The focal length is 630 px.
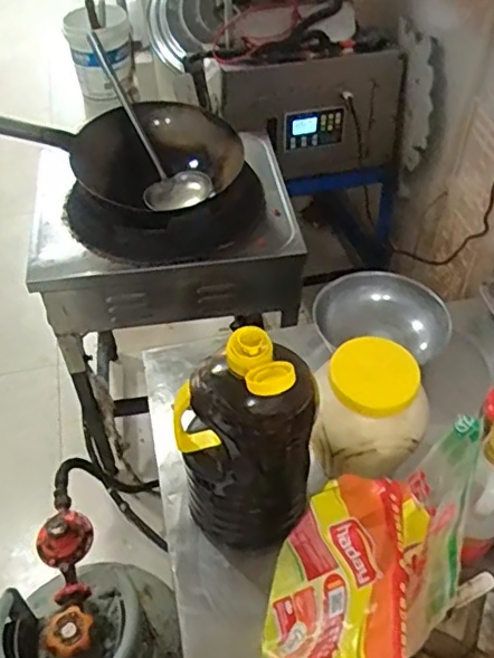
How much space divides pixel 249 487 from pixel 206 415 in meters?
0.110

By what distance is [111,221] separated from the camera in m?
1.054

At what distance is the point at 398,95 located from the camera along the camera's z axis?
1.301 m

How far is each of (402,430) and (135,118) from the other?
0.726 meters

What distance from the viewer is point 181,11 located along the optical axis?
1.243 meters

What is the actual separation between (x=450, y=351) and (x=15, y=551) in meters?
1.052

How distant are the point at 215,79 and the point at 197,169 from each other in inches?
10.48

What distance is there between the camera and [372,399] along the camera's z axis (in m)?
0.650

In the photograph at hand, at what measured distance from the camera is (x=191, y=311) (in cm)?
118.7

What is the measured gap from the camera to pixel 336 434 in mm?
676

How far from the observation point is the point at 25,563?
1.381 meters

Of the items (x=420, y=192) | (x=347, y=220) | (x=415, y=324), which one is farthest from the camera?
(x=347, y=220)

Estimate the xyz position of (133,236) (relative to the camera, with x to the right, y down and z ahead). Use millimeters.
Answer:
(-194, -159, 1073)

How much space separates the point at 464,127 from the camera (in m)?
1.152

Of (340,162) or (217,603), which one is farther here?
(340,162)

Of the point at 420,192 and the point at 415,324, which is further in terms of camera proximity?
the point at 420,192

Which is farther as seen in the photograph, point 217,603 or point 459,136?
point 459,136

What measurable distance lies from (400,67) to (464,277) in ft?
1.431

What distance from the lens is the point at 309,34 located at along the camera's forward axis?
1214 mm

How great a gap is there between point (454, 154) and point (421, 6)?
0.273 m

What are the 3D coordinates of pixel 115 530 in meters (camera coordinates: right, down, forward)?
(-0.303, 0.463, 1.460)

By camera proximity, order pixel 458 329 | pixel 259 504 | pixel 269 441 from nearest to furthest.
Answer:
pixel 269 441 < pixel 259 504 < pixel 458 329

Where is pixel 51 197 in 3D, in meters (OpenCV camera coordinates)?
(-0.347, -0.234, 1.106)
